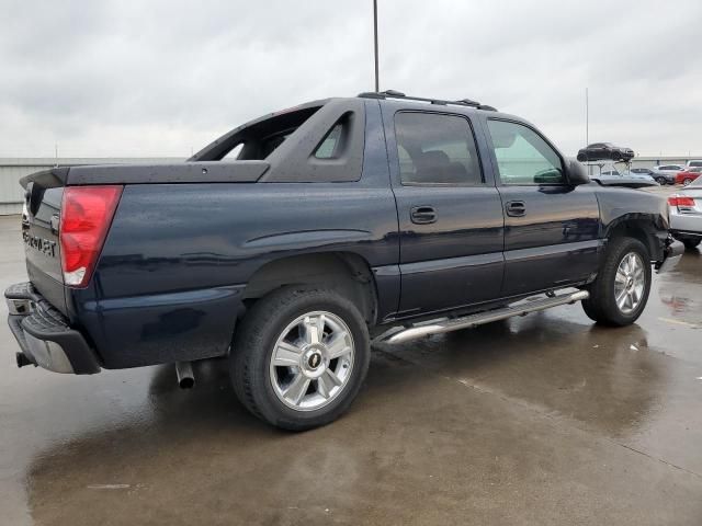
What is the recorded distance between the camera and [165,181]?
8.73 feet

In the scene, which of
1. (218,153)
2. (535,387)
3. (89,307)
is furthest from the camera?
(218,153)

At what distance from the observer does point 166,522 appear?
234 centimetres

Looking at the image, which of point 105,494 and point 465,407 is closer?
point 105,494

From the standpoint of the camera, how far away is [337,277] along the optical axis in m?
3.41

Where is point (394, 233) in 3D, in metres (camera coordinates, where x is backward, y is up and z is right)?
(-3.34, 0.17, 0.25)

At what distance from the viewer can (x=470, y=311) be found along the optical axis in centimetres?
395

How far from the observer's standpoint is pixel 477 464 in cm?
276

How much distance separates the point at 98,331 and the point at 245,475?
3.13 ft

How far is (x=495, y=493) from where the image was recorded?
2.50 metres

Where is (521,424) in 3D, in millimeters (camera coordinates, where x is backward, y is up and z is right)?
(-3168, -899, 948)

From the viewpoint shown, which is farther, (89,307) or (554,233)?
(554,233)

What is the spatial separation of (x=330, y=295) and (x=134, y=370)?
198 centimetres

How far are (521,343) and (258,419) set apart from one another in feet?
8.03

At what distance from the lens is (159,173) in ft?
8.73

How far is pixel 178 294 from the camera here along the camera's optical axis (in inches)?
106

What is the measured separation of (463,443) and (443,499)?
541 millimetres

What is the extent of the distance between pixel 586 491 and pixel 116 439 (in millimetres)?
2387

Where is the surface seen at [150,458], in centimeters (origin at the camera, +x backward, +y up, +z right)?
(-289, -99, -102)

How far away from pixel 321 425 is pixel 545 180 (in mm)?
2563

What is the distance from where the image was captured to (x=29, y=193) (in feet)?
10.6

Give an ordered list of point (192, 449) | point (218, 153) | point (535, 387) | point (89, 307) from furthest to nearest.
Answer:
point (218, 153) → point (535, 387) → point (192, 449) → point (89, 307)

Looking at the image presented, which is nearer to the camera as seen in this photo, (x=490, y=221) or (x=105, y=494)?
(x=105, y=494)
